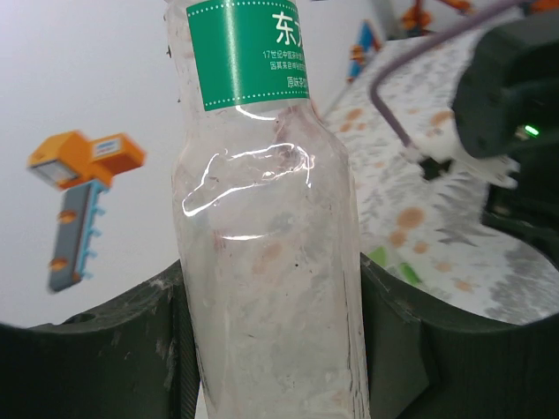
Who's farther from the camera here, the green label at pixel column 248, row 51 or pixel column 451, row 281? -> Pixel column 451, row 281.
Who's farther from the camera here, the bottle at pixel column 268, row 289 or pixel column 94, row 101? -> Pixel column 94, row 101.
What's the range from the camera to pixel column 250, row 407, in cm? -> 10.2 centimetres.
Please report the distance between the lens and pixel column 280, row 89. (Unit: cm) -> 9.5 centimetres.
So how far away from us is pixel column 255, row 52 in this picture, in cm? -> 9.1 centimetres.
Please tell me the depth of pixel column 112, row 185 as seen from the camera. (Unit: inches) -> 24.0 inches.
